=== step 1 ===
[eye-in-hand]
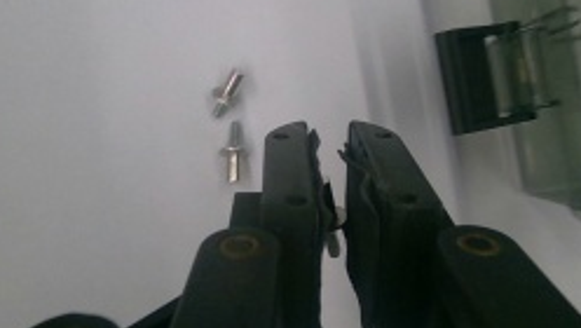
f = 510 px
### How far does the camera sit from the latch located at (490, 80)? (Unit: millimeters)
131 mm from the camera.

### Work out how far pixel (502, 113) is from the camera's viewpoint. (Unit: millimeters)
Its depth is about 133 mm.

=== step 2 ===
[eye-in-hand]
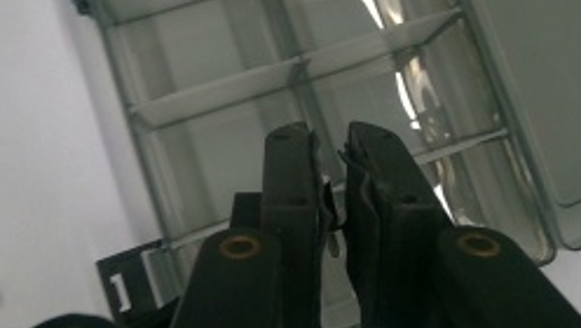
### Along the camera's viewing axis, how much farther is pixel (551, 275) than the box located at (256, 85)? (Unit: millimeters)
My estimate is 32 mm.

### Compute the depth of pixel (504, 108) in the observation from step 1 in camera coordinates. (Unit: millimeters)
Approximately 133 mm.

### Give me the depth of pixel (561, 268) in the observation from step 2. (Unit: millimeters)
It's 228 mm away.

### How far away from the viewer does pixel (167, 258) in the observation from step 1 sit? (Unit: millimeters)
160 mm, roughly.

